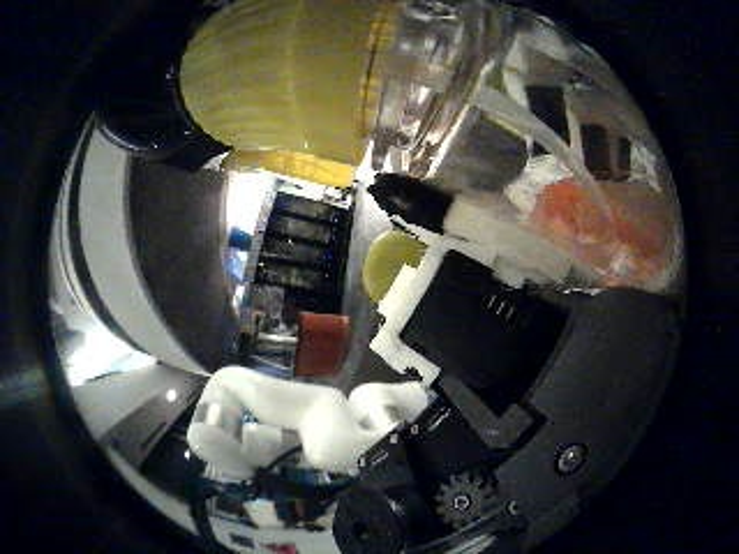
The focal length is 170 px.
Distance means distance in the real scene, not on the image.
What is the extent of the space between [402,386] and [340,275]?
3584mm

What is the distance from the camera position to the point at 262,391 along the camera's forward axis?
20.8 centimetres

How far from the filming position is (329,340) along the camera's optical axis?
2977 millimetres

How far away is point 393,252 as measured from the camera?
80.4cm

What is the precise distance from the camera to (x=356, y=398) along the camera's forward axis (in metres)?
0.31

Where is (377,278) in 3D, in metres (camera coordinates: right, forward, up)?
(0.044, 0.844, -0.024)

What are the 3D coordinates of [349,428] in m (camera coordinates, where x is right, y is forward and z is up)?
(-0.027, 0.199, -0.225)

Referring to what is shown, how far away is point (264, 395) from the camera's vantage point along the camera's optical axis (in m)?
0.20

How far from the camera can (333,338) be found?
3.02m

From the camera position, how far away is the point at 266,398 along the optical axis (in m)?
0.20

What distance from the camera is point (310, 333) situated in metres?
2.79

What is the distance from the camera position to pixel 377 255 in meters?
0.82

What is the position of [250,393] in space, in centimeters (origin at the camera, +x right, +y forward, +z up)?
(-18.0, 19.9, -18.4)

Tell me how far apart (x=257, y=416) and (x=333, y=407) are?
0.12m
